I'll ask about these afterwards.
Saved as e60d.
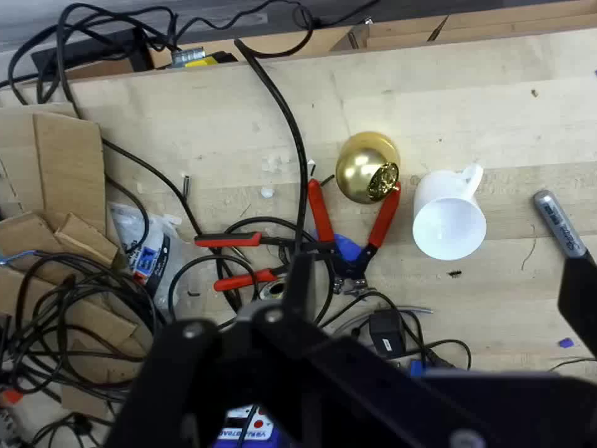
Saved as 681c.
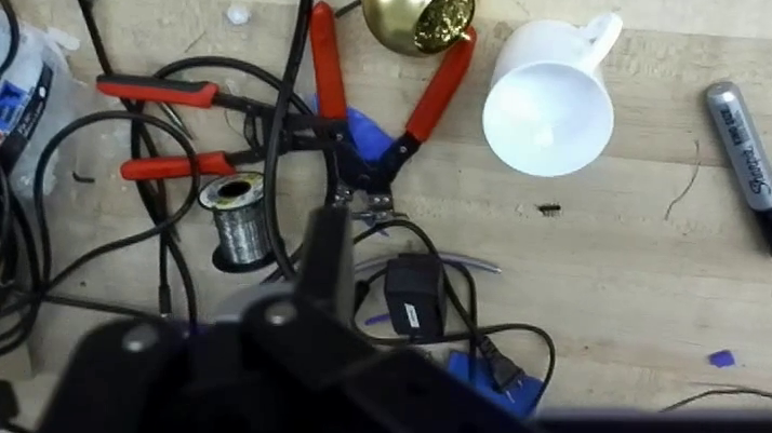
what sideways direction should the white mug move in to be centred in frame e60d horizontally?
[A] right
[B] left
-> B
